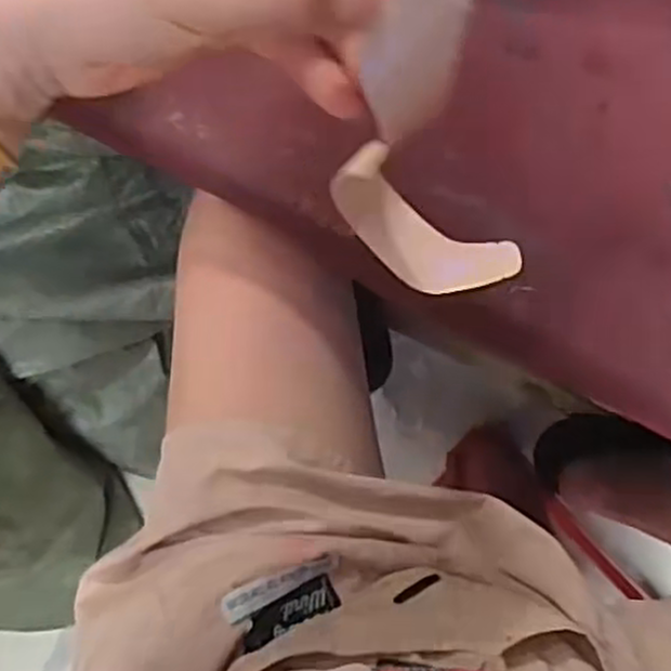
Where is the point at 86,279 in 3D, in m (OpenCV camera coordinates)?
(-0.247, -0.059, 0.863)

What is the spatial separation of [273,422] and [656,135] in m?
0.272

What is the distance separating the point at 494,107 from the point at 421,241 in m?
0.087

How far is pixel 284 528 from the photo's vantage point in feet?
1.583

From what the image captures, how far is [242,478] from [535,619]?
0.180 meters

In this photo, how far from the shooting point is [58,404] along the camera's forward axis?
0.928m

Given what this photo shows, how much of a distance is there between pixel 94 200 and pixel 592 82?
0.554 meters

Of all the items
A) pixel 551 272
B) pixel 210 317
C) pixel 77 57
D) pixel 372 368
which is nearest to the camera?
pixel 77 57

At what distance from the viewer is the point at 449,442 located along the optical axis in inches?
45.20

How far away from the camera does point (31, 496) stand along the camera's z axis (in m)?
0.856

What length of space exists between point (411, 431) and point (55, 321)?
19.48 inches

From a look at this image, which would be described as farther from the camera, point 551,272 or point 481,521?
point 481,521

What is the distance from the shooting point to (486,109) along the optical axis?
0.436 m

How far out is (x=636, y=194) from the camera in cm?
42.1

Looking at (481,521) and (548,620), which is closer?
(548,620)

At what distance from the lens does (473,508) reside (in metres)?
0.530

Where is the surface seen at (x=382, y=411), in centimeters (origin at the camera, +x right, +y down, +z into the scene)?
(6.7, 10.0, 110.7)

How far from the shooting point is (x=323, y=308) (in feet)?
1.715

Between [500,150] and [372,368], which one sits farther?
[372,368]

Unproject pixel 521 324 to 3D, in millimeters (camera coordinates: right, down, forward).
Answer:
(100, -7, 428)

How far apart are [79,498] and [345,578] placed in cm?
54.3

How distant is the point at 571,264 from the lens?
421 mm

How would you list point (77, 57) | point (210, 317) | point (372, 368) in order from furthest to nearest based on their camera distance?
point (372, 368) > point (210, 317) > point (77, 57)
